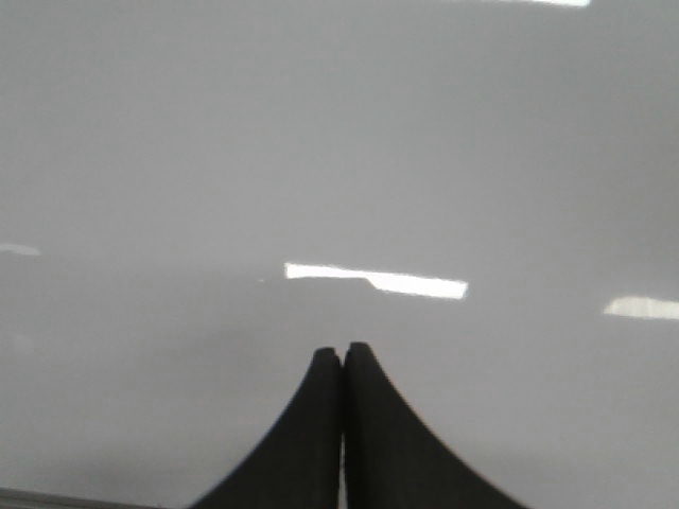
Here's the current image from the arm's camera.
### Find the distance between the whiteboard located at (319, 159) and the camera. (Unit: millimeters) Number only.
188

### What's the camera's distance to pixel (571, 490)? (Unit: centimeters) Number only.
18.3

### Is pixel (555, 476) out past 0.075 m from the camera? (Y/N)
Y

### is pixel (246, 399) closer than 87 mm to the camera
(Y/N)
N

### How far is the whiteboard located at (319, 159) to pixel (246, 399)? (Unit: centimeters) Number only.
8.9

